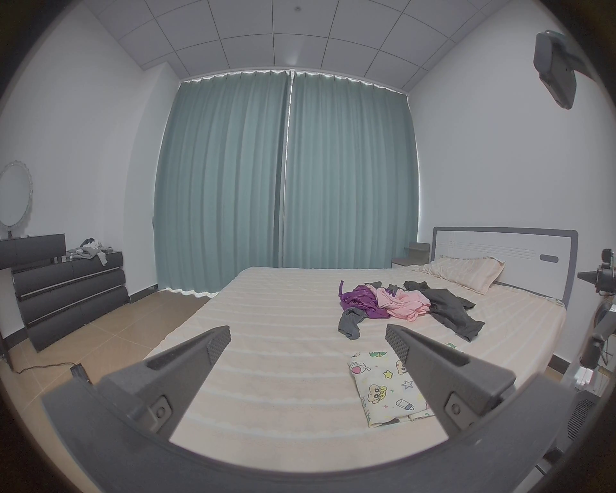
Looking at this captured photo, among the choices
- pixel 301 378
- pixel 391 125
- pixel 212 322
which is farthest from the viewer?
pixel 391 125

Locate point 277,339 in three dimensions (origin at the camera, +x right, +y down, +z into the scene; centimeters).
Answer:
(-9.8, 29.6, 48.8)

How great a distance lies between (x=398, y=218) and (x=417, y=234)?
0.37 m

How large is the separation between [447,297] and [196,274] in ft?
7.39

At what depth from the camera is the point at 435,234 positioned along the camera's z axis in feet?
5.27

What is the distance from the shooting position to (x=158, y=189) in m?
1.52

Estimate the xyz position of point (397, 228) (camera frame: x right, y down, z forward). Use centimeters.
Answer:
(113.4, -22.8, 192.7)

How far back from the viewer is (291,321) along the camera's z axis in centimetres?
60.3

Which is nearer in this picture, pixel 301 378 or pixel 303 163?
pixel 301 378

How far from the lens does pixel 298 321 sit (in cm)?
60.9

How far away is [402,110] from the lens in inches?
68.90

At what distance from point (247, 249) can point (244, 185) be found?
69.6cm

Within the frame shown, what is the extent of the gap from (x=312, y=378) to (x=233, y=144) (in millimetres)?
2108

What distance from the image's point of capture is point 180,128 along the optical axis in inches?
58.15

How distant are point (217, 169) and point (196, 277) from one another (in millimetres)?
1266

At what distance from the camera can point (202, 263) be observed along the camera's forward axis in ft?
5.66

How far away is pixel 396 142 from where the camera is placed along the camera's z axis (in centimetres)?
178.2

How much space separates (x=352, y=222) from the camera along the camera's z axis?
1.83 m

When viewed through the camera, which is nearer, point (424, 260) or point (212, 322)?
point (212, 322)

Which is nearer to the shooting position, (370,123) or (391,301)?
(391,301)

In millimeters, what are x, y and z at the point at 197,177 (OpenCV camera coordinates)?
(-1245, -785, 1597)

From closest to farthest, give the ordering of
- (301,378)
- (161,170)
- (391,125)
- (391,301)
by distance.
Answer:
(301,378), (391,301), (161,170), (391,125)

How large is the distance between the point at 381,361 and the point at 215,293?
6.407 feet
